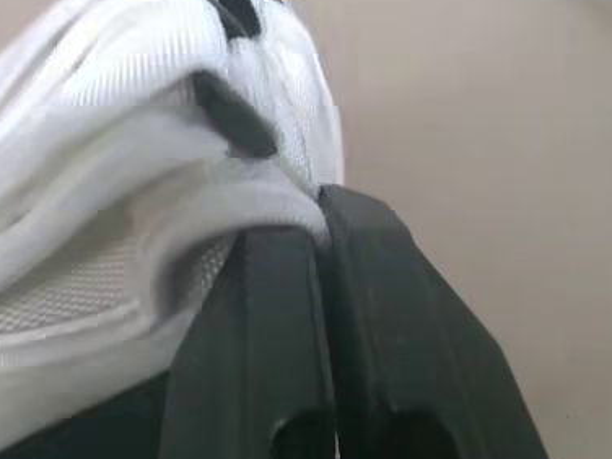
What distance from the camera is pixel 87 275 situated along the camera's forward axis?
9.4 centimetres

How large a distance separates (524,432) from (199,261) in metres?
0.042

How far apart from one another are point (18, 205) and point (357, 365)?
64 millimetres

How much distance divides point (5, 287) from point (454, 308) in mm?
68

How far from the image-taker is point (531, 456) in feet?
0.199

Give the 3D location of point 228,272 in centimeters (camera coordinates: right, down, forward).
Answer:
(-0.9, 0.5, 7.2)

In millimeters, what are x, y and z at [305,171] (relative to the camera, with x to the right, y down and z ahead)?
(0, -8, 93)

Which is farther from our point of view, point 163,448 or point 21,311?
point 21,311

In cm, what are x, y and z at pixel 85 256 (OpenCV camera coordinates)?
(-3.3, 0.4, 9.4)

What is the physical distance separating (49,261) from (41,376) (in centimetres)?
1.7

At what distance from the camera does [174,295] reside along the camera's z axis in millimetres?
88

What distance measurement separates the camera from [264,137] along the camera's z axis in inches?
3.52

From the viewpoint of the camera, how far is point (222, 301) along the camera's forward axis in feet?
0.228

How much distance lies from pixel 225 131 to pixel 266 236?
0.073 feet

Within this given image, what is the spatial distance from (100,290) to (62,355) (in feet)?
0.038

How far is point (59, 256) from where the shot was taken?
0.312 feet

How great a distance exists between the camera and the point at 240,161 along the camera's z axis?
0.088 meters

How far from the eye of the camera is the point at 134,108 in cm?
9.2

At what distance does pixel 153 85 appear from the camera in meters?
0.093
